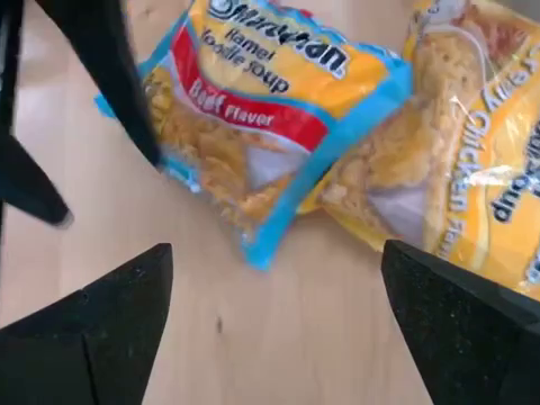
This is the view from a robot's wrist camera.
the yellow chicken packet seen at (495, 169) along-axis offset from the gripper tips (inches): 1.9
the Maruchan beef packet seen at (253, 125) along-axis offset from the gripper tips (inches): 3.5
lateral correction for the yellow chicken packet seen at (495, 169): right
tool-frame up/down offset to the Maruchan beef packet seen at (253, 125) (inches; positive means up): 1.1
